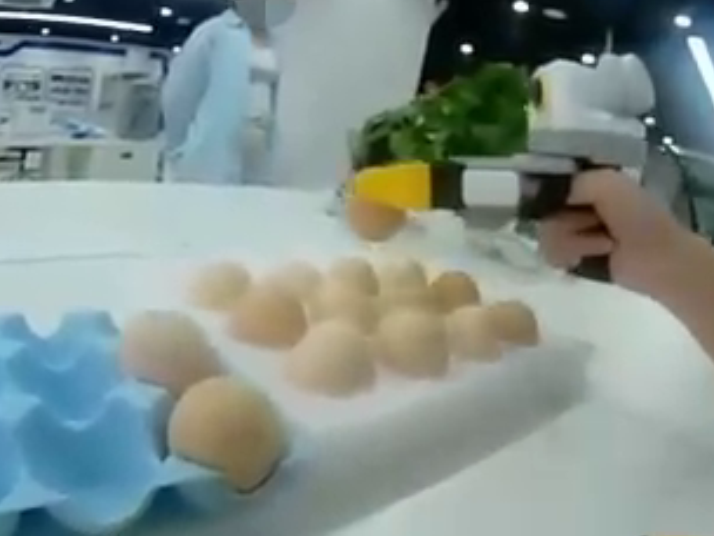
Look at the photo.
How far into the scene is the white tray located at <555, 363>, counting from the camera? 11.5 in
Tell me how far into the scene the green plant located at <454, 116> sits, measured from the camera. 31.6 in
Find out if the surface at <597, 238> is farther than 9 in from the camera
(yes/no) yes
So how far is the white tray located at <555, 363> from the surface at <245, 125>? 64.9 in
